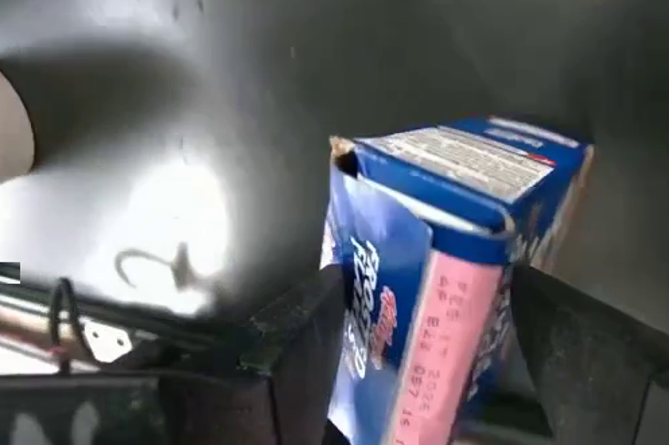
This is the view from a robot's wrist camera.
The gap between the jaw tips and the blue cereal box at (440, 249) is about 0.028 m.
